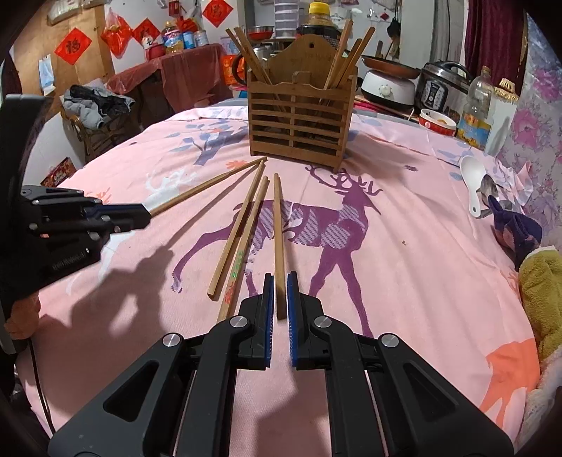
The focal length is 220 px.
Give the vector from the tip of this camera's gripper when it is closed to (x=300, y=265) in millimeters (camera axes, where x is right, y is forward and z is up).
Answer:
(14, 47, 3)

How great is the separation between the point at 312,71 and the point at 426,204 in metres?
0.248

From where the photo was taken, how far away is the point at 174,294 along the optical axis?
0.499 feet

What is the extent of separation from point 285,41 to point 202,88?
0.911 m

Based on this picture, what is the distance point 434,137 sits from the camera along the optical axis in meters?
0.412

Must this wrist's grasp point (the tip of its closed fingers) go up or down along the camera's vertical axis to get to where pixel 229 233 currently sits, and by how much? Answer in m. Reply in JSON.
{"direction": "up", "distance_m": 0.028}

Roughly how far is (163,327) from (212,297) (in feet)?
0.153

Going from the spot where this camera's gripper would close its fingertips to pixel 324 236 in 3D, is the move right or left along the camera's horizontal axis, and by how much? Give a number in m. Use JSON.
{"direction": "right", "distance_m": 0.039}

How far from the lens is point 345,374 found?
1.93 inches

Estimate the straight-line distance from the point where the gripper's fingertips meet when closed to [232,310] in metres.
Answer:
0.049

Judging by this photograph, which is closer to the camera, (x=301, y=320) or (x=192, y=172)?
(x=301, y=320)

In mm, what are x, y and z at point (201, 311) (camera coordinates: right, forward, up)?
(-60, 144, -64)

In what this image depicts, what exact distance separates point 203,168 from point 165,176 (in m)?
0.059

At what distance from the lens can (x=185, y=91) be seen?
1.446 meters

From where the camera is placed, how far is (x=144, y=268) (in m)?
0.168

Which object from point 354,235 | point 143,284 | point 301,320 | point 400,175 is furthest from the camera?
point 400,175

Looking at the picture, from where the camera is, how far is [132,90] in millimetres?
1335

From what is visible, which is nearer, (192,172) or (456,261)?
(456,261)

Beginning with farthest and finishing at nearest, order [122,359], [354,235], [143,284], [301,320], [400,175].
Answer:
[400,175], [354,235], [143,284], [122,359], [301,320]

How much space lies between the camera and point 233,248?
189 millimetres

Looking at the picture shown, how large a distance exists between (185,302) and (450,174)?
0.446 metres

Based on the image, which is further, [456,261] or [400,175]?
[400,175]

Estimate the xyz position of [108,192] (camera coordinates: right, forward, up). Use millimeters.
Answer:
(-270, 254, 50)

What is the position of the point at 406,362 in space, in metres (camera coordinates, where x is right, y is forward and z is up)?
(0.039, 0.049, -0.043)

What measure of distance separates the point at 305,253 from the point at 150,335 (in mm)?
145

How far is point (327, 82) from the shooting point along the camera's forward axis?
0.220 metres

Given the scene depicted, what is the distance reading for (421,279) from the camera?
0.511 ft
